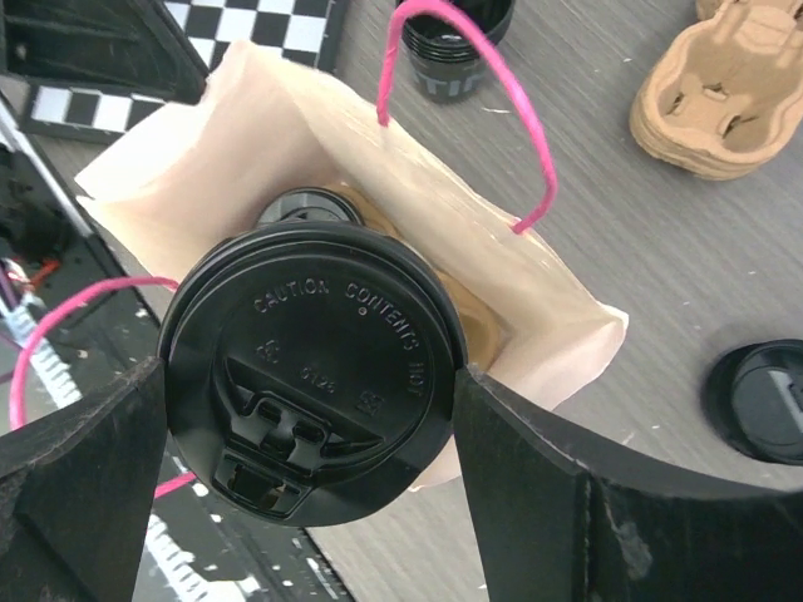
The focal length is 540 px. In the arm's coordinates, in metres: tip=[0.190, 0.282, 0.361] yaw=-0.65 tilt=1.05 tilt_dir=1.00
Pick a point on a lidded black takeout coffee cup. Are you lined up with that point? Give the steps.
Lidded black takeout coffee cup: pixel (310, 365)
Going straight down, the gripper lands at: (311, 373)
Error right in the picture ≈ 0.002 m
Error up in the picture ≈ 0.001 m
Picture right, in the arm's axes = (cos(yaw), sin(yaw)) = (cos(-0.65), sin(-0.65)) = (0.796, -0.605)
Picture up, in the arm's axes = (-sin(yaw), cos(yaw)) = (0.605, 0.796)
Move = error right × picture right + error up × picture up = 0.002 × (0.796, -0.605) + 0.001 × (0.605, 0.796) = (0.002, 0.000) m
Goal = tip + move = (0.190, 0.282) + (0.002, 0.000) = (0.192, 0.282) m
Length of the move = √(0.002² + 0.000²) = 0.002 m
Lined up (within 0.02 m)? 0.002 < 0.02, so yes
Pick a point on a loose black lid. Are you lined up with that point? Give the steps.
Loose black lid: pixel (788, 401)
Going straight down, the gripper lands at: (311, 373)
Error right in the picture ≈ 0.311 m
Error up in the picture ≈ -0.011 m
Picture right, in the arm's axes = (cos(yaw), sin(yaw)) = (cos(-0.65), sin(-0.65)) = (0.796, -0.605)
Picture up, in the arm's axes = (-sin(yaw), cos(yaw)) = (0.605, 0.796)
Move = error right × picture right + error up × picture up = 0.311 × (0.796, -0.605) + (-0.011) × (0.605, 0.796) = (0.241, -0.197) m
Goal = tip + move = (0.190, 0.282) + (0.241, -0.197) = (0.431, 0.085) m
Length of the move = √(0.241² + (-0.197)²) = 0.311 m
Lined up (within 0.02 m)? 0.311 ≥ 0.02, so no
